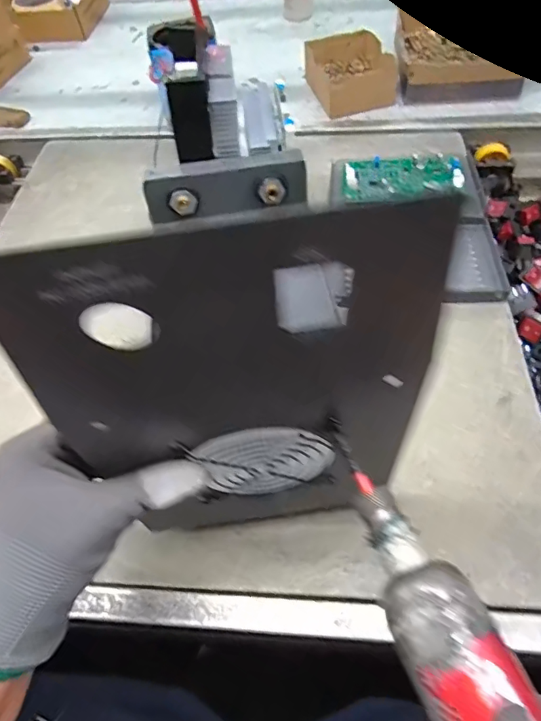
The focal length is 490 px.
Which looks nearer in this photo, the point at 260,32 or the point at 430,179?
the point at 430,179

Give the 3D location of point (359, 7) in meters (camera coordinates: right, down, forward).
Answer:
(0.163, -0.646, 0.893)

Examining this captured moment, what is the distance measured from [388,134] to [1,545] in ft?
2.18

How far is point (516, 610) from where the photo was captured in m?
0.34

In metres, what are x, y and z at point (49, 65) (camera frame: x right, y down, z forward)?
(-0.396, -0.529, 0.873)

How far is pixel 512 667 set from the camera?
19.1 centimetres

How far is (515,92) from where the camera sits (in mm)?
687

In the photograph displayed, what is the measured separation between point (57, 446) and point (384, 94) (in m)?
0.66

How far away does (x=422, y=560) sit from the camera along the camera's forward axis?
21.2 cm

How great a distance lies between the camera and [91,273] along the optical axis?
0.15 m

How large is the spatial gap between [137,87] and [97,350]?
683mm

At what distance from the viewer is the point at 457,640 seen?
18.7 cm

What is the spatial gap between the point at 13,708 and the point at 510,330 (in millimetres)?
482

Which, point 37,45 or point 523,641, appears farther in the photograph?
point 37,45

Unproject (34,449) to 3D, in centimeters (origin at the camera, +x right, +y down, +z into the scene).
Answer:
(-12.0, 4.5, 24.8)

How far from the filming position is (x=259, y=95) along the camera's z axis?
58.2 centimetres

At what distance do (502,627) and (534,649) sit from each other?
0.81 inches

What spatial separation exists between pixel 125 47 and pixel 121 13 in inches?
7.54

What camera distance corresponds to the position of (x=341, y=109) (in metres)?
0.69

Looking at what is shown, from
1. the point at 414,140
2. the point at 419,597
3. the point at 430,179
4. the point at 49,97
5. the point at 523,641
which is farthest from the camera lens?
the point at 49,97

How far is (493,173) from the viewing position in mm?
668

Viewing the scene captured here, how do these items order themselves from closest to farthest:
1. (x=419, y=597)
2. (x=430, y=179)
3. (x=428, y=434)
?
(x=419, y=597) → (x=428, y=434) → (x=430, y=179)

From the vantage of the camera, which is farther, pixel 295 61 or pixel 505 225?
pixel 295 61
